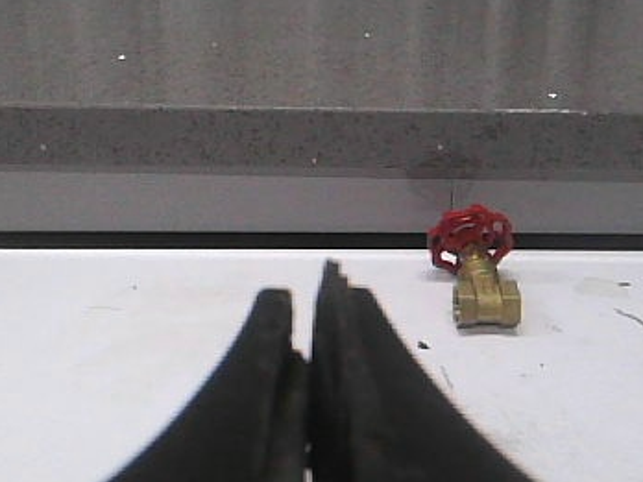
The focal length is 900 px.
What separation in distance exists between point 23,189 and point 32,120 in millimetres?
48

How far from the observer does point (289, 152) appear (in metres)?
0.560

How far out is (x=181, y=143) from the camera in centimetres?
55.5

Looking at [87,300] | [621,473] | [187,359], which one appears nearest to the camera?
[621,473]

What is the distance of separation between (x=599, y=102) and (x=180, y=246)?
28.1cm

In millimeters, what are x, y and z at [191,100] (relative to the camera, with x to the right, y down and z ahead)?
(-81, -87, 555)

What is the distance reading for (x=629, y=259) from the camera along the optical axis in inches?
22.85

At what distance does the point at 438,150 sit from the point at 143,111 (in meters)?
0.183

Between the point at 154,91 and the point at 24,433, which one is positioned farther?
the point at 154,91

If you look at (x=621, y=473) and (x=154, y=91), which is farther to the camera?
(x=154, y=91)

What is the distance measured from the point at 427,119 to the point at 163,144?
16.3 cm

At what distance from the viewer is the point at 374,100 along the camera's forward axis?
0.561 m

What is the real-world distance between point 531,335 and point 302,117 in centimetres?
18.4

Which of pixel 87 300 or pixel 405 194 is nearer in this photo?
pixel 87 300

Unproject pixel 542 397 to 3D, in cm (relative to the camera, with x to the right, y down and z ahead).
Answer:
(10.7, 7.5, 45.0)

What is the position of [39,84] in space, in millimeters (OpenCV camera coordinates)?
(-182, -101, 579)

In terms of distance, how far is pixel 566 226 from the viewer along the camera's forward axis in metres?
0.595

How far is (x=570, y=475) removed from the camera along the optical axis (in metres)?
0.403

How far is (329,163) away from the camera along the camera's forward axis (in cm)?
56.5

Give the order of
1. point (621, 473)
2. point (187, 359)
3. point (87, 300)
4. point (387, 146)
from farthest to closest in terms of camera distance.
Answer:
point (387, 146) > point (87, 300) > point (187, 359) > point (621, 473)

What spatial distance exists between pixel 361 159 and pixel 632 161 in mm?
169

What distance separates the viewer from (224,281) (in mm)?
546

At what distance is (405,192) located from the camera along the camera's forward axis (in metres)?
0.578
